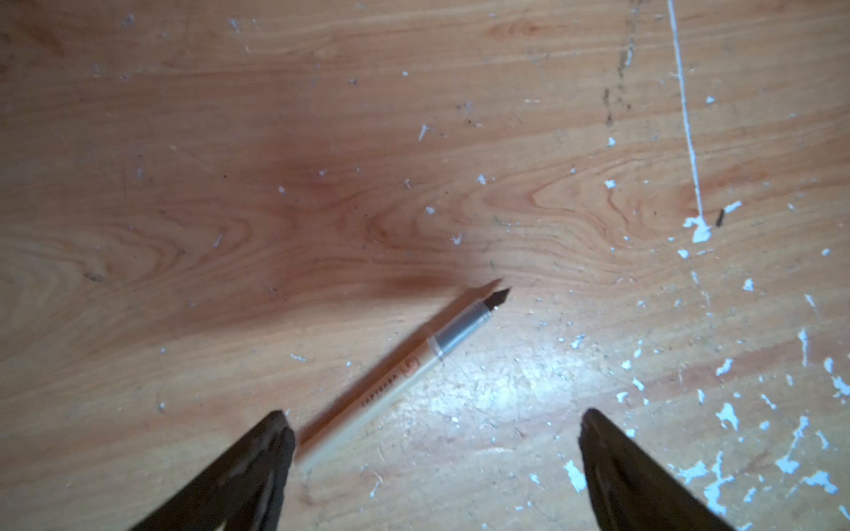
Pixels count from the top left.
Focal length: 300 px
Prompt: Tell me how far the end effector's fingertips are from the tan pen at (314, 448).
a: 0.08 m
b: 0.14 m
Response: a: 0.08 m

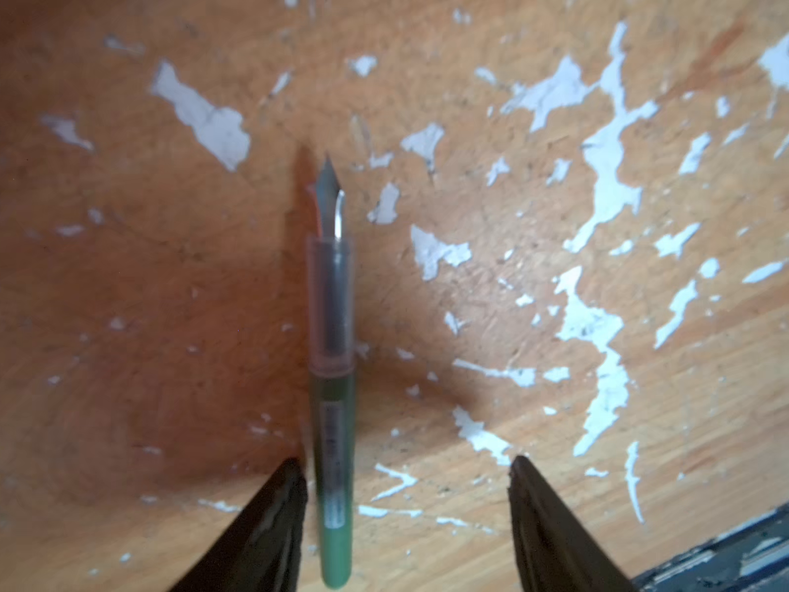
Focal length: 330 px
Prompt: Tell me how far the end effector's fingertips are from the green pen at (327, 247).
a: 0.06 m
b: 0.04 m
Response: a: 0.06 m

